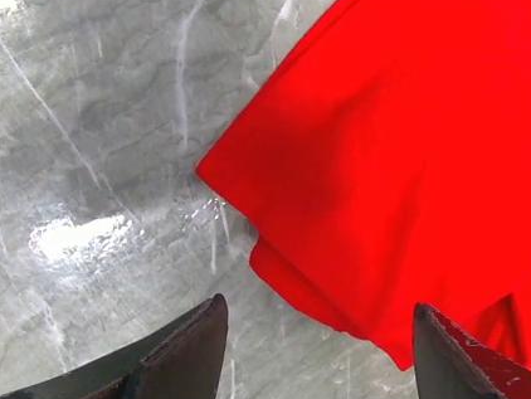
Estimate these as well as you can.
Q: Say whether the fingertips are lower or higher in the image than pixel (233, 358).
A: In the image, the fingertips appear higher than pixel (233, 358).
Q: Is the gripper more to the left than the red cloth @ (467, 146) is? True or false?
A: True
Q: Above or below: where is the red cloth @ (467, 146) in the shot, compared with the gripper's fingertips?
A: In the shot, the red cloth @ (467, 146) is above the gripper's fingertips.
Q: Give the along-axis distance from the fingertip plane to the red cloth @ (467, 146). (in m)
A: The red cloth @ (467, 146) is 0.088 m ahead.
